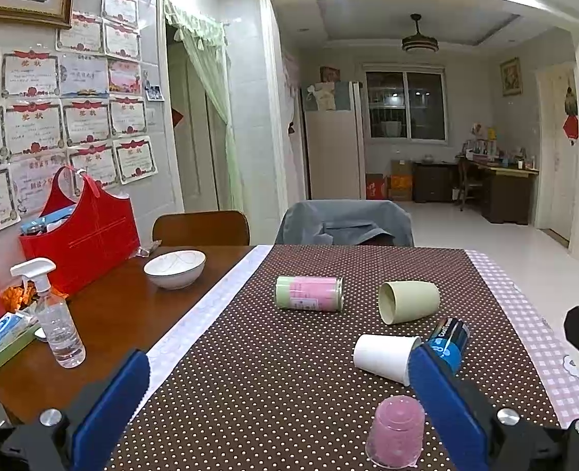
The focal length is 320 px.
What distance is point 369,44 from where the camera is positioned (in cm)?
410.6

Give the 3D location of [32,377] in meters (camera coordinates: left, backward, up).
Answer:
(0.490, -0.407, -0.261)

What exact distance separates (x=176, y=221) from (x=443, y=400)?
1276 mm

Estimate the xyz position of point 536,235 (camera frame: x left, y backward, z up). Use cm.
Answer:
(-294.1, -292.7, 6.9)

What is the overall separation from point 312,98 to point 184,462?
13.105ft

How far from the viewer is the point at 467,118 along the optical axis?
4.342 meters

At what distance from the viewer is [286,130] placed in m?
2.717

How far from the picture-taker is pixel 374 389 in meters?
0.401

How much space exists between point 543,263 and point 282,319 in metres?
2.888

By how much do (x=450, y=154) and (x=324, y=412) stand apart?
17.145ft

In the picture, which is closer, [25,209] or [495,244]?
[25,209]

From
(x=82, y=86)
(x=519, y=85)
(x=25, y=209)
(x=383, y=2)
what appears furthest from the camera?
(x=519, y=85)

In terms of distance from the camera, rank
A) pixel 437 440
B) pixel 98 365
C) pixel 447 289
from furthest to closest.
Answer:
pixel 447 289 > pixel 98 365 > pixel 437 440

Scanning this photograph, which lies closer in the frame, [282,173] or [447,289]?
[447,289]

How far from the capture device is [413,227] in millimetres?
3432

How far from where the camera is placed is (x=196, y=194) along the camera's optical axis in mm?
2551

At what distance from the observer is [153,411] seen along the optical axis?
0.370 meters

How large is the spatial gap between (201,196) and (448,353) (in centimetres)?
244.1

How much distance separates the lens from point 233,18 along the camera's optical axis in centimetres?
220.7

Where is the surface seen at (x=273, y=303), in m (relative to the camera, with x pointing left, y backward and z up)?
(0.034, -0.660, -0.143)

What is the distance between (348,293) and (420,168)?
14.375 feet

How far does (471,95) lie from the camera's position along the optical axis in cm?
417.8
